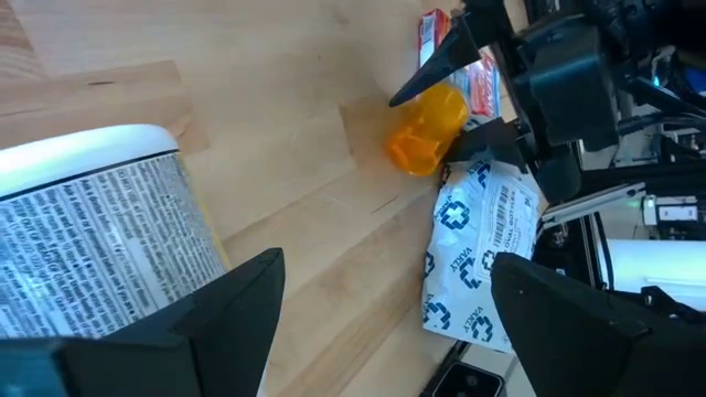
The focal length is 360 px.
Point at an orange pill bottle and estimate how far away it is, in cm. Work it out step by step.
Position in the image: (425, 131)
Edges: (400, 169), (454, 86)
Span in the image = √((454 - 400)² + (169 - 86)²) = 99 px
Real span ≈ 8.5 cm
Distance from the camera = focal length × real span / span in the image = 360 × 8.5 / 99 = 30.9 cm
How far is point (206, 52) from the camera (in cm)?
18.8
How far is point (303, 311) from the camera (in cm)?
23.2
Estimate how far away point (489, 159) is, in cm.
29.4
